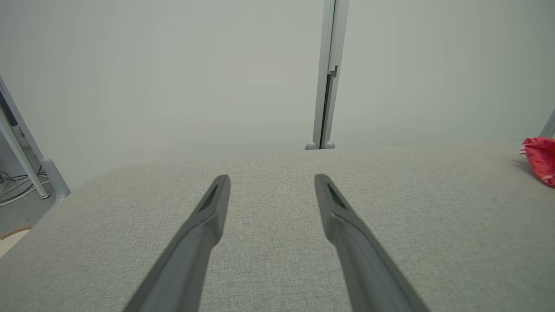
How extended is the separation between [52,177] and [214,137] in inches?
24.98

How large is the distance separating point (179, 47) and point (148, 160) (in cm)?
41.6

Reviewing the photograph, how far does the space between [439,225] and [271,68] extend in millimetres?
607

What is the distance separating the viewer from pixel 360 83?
71.7 cm

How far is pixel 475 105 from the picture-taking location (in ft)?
2.60

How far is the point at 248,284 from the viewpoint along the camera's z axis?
203 mm

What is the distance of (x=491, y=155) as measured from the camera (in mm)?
442

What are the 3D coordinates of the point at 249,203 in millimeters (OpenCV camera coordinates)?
(-39, 53, 302)

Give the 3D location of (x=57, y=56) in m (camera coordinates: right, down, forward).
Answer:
(-0.654, -0.326, 0.589)

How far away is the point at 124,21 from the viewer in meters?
0.57

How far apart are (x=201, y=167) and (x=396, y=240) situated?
0.34m

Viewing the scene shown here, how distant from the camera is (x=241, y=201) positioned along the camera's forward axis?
1.006ft

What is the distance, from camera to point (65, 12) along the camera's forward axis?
0.54 m

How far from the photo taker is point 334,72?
2.281ft

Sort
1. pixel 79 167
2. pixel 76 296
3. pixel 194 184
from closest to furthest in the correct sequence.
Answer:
pixel 76 296 < pixel 194 184 < pixel 79 167

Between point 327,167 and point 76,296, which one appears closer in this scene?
point 76,296

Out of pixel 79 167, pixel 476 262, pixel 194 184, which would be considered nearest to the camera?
pixel 476 262

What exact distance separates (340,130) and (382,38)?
318 millimetres

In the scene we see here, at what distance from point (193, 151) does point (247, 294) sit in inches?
26.79

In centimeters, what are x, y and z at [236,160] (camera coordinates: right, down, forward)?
(-8.2, -1.2, 43.0)

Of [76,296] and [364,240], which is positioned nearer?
[364,240]

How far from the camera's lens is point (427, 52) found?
68.0cm
